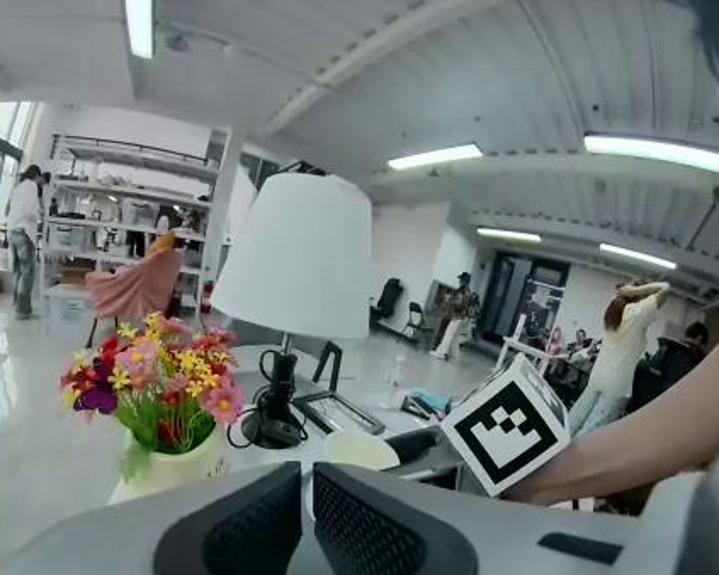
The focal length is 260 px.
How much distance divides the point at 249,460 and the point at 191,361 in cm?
19.0

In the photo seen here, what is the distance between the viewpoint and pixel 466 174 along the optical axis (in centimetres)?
362.4

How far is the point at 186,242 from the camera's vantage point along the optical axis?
287.6 cm

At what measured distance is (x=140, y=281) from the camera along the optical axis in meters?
1.491

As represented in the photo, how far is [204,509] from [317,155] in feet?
15.002

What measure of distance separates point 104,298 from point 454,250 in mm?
5415

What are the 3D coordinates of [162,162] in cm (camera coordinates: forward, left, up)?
(253.5, 231.3, 167.7)

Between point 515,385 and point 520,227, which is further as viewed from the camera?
point 520,227

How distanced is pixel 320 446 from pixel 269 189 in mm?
367

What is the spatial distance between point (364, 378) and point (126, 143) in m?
4.458

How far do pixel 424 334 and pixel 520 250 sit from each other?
10.696 feet

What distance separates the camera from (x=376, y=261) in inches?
218.90

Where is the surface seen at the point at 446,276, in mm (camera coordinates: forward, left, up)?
(5153, -1711, 242)

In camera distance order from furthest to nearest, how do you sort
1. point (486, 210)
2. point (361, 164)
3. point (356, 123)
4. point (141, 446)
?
1. point (486, 210)
2. point (361, 164)
3. point (356, 123)
4. point (141, 446)

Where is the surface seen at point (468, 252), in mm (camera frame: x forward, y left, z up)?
(5467, -2292, 769)

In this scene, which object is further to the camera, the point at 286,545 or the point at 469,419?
the point at 469,419

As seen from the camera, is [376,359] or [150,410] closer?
[150,410]

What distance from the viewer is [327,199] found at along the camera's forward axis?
0.272 m

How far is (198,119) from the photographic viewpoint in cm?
282.6

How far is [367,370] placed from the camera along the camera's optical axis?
2.839 meters

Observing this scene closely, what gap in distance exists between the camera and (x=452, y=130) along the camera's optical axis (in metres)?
2.887

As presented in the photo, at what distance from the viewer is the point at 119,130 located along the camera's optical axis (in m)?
2.526

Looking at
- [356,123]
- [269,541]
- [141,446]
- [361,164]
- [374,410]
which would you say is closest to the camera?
[269,541]
